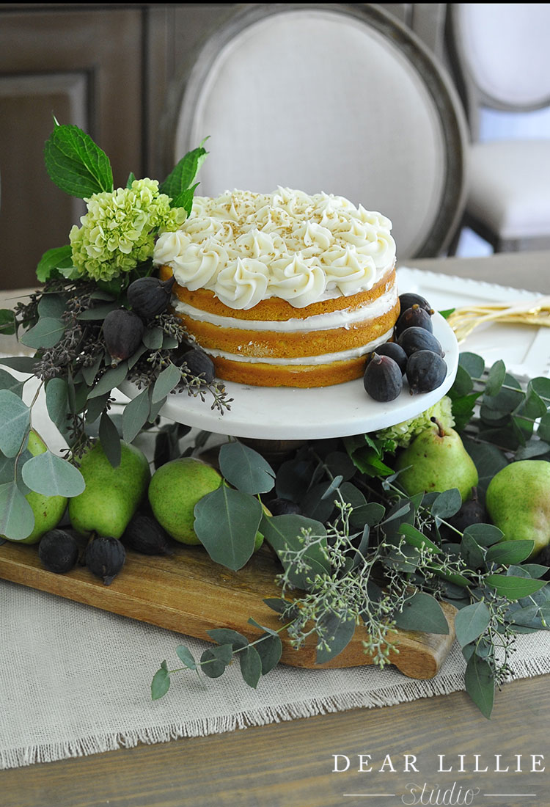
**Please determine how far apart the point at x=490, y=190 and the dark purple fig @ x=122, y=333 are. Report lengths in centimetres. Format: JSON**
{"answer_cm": 163.9}

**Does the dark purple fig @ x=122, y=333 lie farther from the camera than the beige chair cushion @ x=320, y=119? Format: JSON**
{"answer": false}

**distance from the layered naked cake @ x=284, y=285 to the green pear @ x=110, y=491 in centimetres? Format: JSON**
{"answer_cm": 23.8}

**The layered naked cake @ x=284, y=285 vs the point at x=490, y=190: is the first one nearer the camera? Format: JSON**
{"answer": true}

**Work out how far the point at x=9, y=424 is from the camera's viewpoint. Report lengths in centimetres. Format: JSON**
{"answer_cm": 109.1}

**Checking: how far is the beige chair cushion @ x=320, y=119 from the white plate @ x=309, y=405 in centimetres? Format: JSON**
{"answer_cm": 105.4}

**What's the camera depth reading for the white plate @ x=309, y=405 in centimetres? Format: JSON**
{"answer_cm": 111.8}

